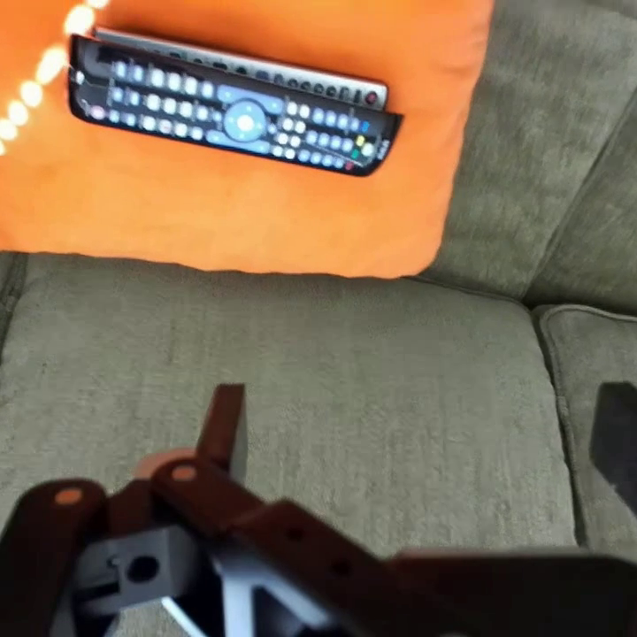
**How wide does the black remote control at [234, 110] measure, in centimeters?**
4.5cm

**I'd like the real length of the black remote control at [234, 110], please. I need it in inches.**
8.0in

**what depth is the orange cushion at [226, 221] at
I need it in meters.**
0.479m

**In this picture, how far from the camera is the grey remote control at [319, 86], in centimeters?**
41.6cm

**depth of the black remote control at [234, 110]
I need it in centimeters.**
38.9cm

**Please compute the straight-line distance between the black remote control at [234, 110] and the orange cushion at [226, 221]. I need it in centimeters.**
10.5cm

